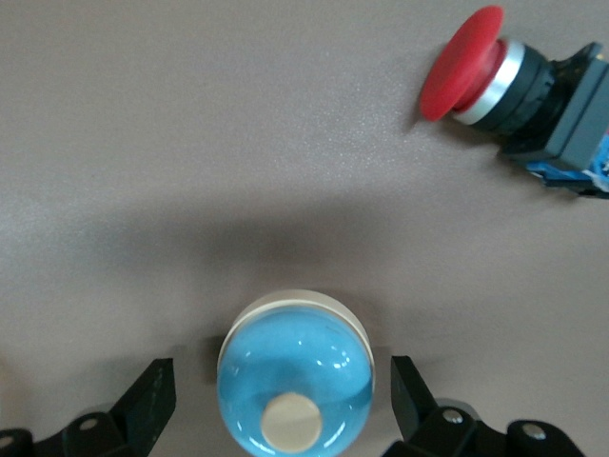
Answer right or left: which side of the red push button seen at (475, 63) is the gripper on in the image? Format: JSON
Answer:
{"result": "left"}
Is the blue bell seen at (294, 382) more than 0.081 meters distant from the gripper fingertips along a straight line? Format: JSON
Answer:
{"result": false}
